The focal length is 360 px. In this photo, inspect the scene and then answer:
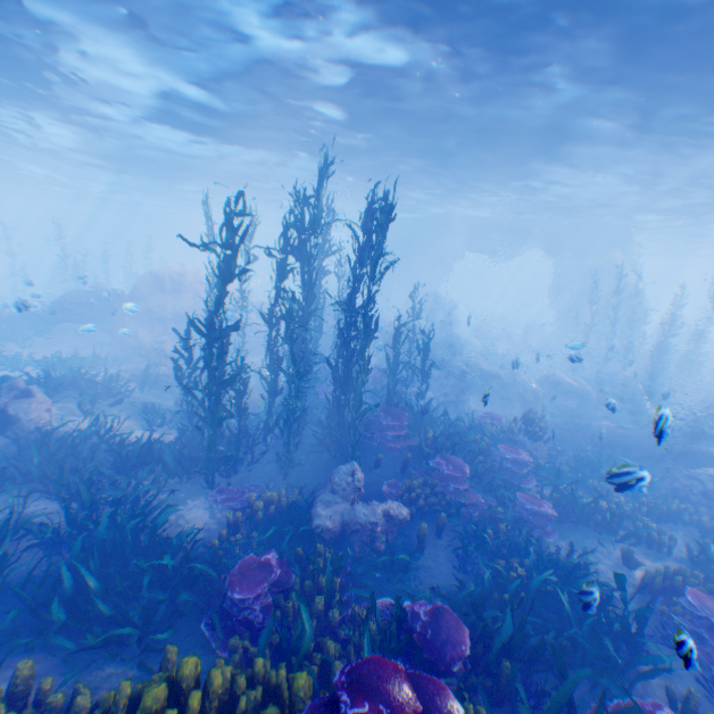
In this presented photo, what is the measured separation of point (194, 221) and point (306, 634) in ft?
208

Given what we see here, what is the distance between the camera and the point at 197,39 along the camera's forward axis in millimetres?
11423

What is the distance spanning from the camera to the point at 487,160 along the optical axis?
19243mm

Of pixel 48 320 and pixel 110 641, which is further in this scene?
pixel 48 320

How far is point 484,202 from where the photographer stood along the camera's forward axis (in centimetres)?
2837

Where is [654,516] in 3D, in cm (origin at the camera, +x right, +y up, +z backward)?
(850, -456, -1036)

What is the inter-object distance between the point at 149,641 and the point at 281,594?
1.95 metres

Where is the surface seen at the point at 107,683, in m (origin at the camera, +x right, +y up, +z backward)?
(-3.29, -4.31, -4.85)

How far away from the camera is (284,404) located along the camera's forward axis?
988 centimetres

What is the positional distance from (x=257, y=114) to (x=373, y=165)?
25.8 ft

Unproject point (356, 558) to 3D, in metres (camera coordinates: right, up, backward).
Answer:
(-0.01, -4.36, -7.89)

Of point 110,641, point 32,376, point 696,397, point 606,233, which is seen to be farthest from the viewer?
point 606,233

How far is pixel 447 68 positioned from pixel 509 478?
42.3 feet

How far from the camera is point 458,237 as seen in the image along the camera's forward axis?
36133 mm

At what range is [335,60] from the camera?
38.6 ft

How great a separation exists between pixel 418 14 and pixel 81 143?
25.4m

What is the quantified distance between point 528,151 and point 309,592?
20043 mm

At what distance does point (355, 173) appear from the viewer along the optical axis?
24.2m

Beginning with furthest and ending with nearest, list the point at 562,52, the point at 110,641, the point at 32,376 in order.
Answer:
the point at 32,376, the point at 562,52, the point at 110,641

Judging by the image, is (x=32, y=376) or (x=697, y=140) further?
(x=697, y=140)

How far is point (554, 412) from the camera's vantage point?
1814 centimetres

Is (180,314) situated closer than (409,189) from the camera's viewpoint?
Yes

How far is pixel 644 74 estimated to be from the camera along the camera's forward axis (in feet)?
35.3
